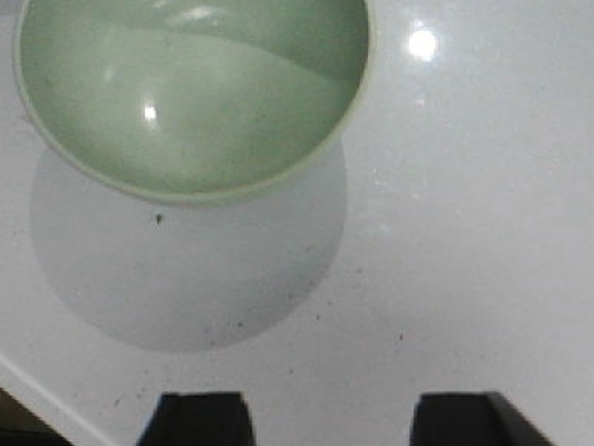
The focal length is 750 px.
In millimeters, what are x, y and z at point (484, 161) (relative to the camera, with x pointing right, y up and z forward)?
(82, 27, 329)

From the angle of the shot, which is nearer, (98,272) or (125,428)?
(125,428)

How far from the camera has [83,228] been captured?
0.33 m

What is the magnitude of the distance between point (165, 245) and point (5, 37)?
128mm

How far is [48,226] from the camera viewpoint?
1.069ft

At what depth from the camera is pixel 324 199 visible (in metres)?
0.33

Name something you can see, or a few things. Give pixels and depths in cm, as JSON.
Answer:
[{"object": "green bowl", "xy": [196, 43], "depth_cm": 34.7}]

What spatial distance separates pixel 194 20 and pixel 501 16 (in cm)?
14.2

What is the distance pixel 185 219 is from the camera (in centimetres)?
32.4

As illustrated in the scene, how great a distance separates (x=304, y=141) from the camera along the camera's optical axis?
0.32m

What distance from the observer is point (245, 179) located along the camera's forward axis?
0.32 meters

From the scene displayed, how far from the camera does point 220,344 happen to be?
30.7 centimetres

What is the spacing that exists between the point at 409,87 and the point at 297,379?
0.460 ft

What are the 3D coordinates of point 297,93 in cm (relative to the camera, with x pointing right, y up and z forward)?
(0.0, 5.7, 33.3)

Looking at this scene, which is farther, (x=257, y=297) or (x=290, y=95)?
(x=290, y=95)

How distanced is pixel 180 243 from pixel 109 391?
6.7 cm

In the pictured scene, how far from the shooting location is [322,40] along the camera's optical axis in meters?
0.32

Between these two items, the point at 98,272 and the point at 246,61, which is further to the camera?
the point at 246,61
